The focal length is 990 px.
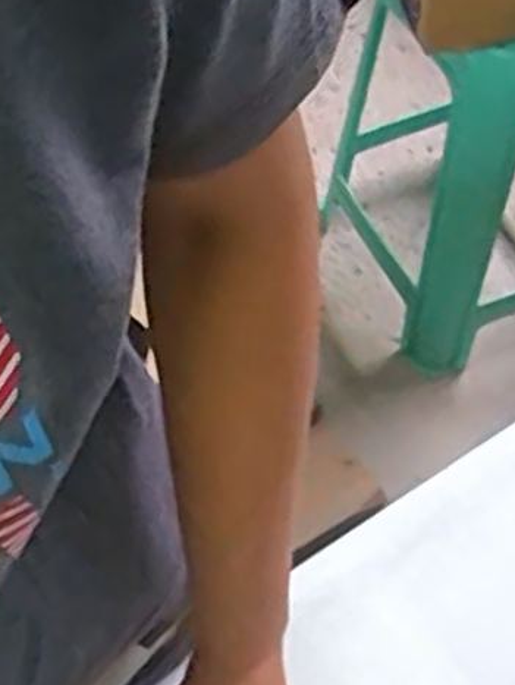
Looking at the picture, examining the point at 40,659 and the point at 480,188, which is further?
the point at 480,188

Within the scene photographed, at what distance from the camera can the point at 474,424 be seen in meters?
1.59

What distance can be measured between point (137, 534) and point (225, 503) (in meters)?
0.08

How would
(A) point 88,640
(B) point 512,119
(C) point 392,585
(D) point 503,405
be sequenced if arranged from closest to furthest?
(A) point 88,640 → (C) point 392,585 → (B) point 512,119 → (D) point 503,405

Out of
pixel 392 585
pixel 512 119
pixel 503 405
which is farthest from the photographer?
pixel 503 405

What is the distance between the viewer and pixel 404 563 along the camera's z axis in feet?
2.03

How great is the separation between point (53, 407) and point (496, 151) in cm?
114.1

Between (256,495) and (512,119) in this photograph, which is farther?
(512,119)

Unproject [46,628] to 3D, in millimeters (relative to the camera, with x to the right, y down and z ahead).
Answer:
(-83, 112, 402)

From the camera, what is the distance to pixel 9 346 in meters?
0.25

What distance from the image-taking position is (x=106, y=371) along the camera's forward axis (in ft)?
0.92

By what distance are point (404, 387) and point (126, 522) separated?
1.25 meters

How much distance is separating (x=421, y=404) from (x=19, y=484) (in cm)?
140.5

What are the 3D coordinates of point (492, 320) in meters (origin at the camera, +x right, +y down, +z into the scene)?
(0.413, -0.039, 1.734)

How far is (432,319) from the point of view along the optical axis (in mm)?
1584

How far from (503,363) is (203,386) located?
4.356 ft

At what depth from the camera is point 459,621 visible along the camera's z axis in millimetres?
596

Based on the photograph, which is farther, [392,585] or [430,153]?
[430,153]

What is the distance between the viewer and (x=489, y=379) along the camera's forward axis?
64.08 inches

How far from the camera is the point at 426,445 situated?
64.11 inches

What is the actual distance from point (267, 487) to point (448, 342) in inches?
48.23

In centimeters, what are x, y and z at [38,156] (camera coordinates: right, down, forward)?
(-5.1, -4.3, 22.7)

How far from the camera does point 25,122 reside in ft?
0.72
